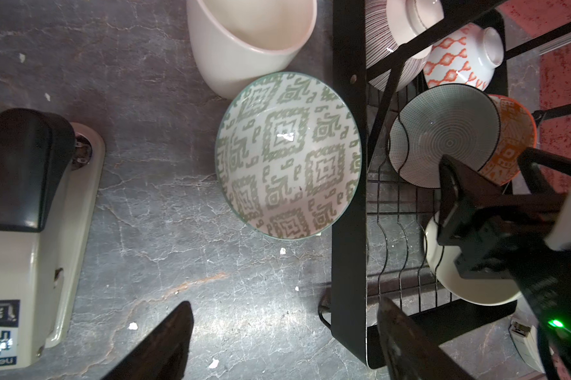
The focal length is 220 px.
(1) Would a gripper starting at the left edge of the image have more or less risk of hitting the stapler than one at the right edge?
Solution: more
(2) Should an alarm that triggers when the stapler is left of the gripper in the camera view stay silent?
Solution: no
